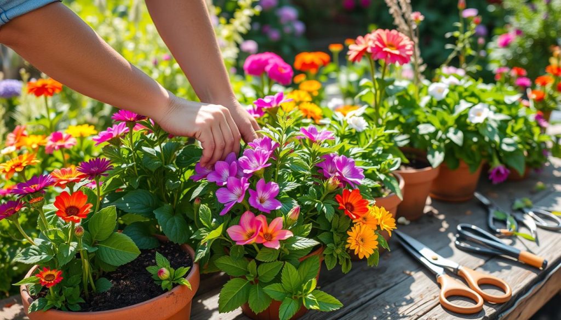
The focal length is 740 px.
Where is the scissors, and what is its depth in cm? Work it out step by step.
Pixel: (452, 283)
Edge pixels: (395, 233), (502, 302)
Apparent size = sqrt((502 - 395)^2 + (302 - 233)^2) = 127 px
True size: about 17.8 cm
Distance from the camera = focal length * true size / apparent size = 740 * 17.8 / 127 = 103.7 cm
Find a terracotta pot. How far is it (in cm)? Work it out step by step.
Pixel: (416, 187)
Edge pixels: (409, 220), (424, 152)
Apparent size = sqrt((424 - 409)^2 + (220 - 152)^2) = 70 px
True size: about 11.4 cm
Distance from the camera = focal length * true size / apparent size = 740 * 11.4 / 70 = 120.5 cm
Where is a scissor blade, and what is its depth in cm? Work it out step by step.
Pixel: (427, 252)
Edge pixels: (395, 232), (457, 270)
Apparent size = sqrt((457 - 395)^2 + (270 - 232)^2) = 73 px
True size: about 10.6 cm
Distance from the camera = focal length * true size / apparent size = 740 * 10.6 / 73 = 107.5 cm
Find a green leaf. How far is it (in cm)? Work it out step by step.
Pixel: (117, 250)
Edge pixels: (97, 250), (139, 250)
Apparent size = 139 - 97 = 42 px
True size: about 5.1 cm
Distance from the camera = focal length * true size / apparent size = 740 * 5.1 / 42 = 89.9 cm
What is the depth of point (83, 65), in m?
0.88
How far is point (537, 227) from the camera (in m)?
1.21
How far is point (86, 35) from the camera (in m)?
0.87
